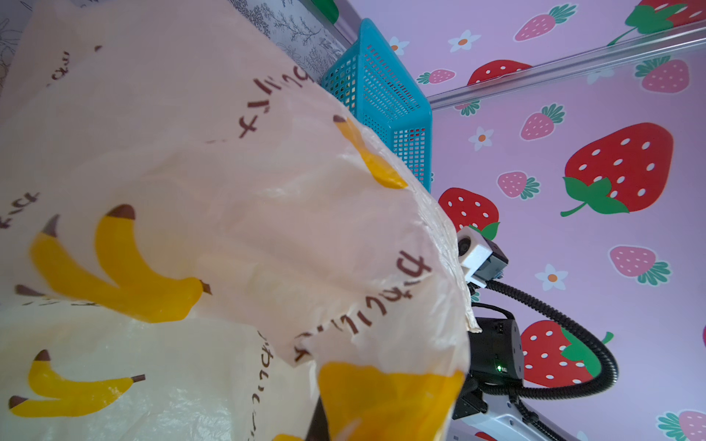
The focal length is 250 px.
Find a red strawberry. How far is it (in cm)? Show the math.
Pixel: (616, 172)
Opposite edges: (614, 132), (619, 212)
Apparent span = √((619 - 614)² + (212 - 132)²) = 80 px
Actual span ≈ 17.2 cm
Distance from the camera = focal length × actual span / apparent span = 250 × 17.2 / 80 = 53.8 cm
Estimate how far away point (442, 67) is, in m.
0.626
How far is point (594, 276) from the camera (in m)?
0.583
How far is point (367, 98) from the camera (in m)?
0.534
